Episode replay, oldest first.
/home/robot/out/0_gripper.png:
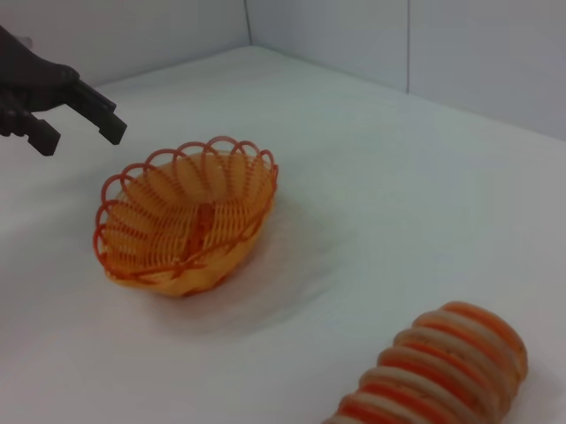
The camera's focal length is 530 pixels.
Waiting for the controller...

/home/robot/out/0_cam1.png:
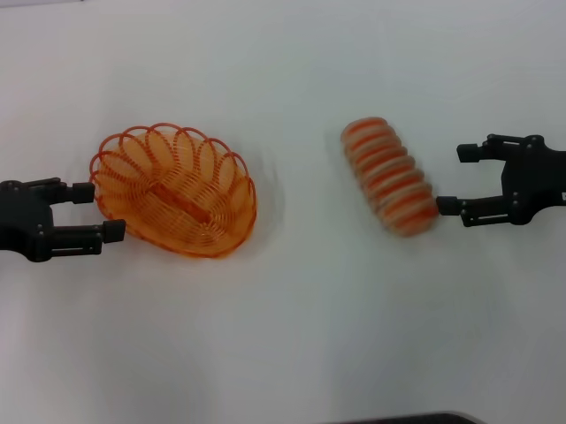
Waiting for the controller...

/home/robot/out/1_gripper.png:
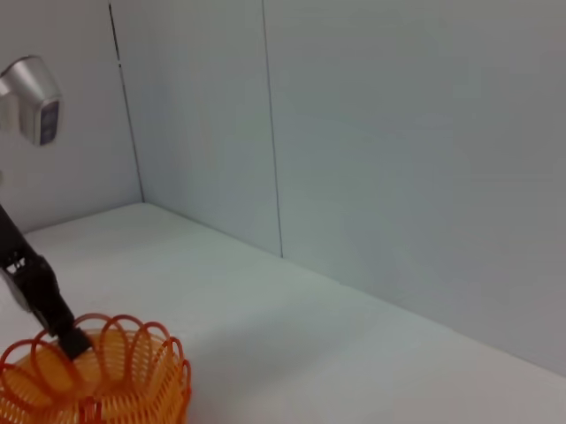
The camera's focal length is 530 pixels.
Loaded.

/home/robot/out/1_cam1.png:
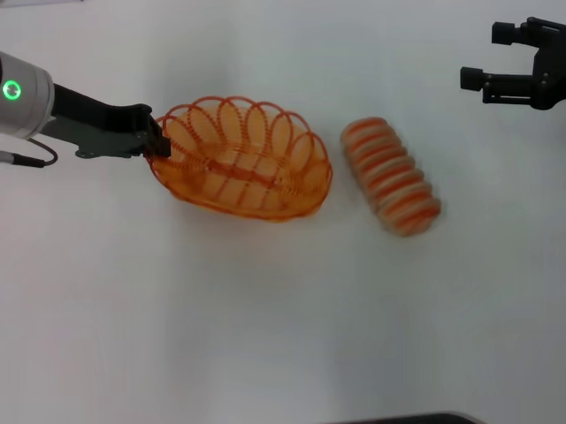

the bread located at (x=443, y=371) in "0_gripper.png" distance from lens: 241 mm
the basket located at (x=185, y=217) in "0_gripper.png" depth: 432 mm
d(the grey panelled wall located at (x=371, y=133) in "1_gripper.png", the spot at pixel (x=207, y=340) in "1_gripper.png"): 256 mm
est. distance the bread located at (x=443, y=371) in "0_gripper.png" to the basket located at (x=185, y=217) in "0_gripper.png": 253 mm
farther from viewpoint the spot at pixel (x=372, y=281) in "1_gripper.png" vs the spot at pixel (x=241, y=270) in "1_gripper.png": the spot at pixel (x=241, y=270) in "1_gripper.png"
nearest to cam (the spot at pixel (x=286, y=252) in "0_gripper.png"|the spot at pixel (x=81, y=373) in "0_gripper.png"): the spot at pixel (x=81, y=373) in "0_gripper.png"
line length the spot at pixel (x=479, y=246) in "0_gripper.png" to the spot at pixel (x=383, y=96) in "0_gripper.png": 312 mm
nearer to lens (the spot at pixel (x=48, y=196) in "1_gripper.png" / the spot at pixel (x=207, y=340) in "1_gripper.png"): the spot at pixel (x=207, y=340) in "1_gripper.png"
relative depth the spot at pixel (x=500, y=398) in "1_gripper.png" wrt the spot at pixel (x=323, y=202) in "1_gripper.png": -175 mm
